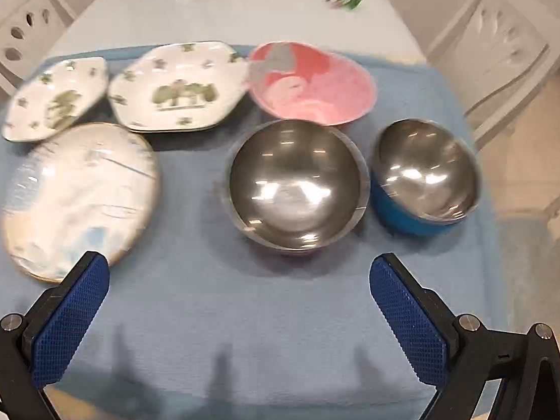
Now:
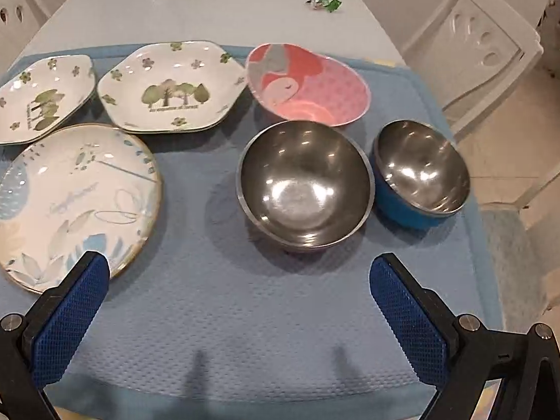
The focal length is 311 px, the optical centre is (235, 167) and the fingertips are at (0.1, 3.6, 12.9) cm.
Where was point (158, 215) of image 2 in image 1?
[155, 211]
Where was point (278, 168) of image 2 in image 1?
[269, 169]
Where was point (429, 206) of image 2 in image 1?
[433, 212]
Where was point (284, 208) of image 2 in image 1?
[273, 209]
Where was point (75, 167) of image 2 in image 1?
[83, 164]
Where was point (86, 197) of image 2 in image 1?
[92, 192]
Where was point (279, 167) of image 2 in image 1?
[270, 168]
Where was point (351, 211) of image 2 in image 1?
[343, 214]
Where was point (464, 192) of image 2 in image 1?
[472, 197]
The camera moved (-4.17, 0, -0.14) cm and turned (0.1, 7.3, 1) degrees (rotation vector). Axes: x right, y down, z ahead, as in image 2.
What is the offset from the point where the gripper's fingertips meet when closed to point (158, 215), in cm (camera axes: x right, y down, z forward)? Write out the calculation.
In image 1: (155, 211)
Lens distortion: small
With the camera's turn undone = (155, 211) rotated by (-0.1, -7.3, -1) degrees = (112, 215)
Disparity in x = 112 - 158 = -46 px
Pixels from centre = 112 - 235 = -123 px
Depth = (focal length * move right - pixels from centre * move ahead) / disparity = (311 * (-4.17) - (-123) * (-0.14)) / (-46) = (-1296.87 - 17.22) / (-46) = -1314.09 / (-46) = 28.6 cm
Right of the camera ~ -7.4 cm
Down from the camera ~ 4.6 cm
From the fingertips = (right, down, depth) - fingertips = (-7.4, 4.6, 28.6) - (0.1, 3.6, 12.9) = (-7.5, 1.0, 15.7) cm
Between the fingers? no
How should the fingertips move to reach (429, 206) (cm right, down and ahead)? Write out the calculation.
In image 1: (433, 212)
Lens distortion: noticeable, but triangulation still works here
With the camera's turn undone = (433, 212) rotated by (-0.1, -7.3, -1) degrees = (382, 207)
Disparity in x = 382 - 429 = -47 px
Pixels from centre = 382 - 235 = 147 px
Depth = (focal length * move right - pixels from centre * move ahead) / disparity = (311 * (-4.17) - 147 * (-0.14)) / (-47) = (-1296.87 - (-20.58)) / (-47) = -1276.29 / (-47) = 27.2 cm
Right of the camera ~ 19.9 cm
Down from the camera ~ 4.1 cm
From the fingertips = (right, down, depth) - fingertips = (19.9, 4.1, 27.2) - (0.1, 3.6, 12.9) = (19.8, 0.5, 14.3) cm
Between the fingers? no
